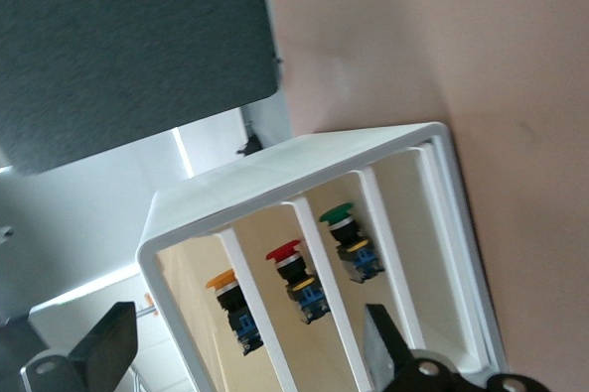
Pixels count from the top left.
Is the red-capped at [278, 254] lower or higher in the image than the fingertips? Higher.
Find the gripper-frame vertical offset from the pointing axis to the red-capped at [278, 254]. Down by 3.1 cm.
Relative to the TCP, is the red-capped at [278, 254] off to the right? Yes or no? Yes.
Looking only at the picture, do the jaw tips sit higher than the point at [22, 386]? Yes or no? Yes.
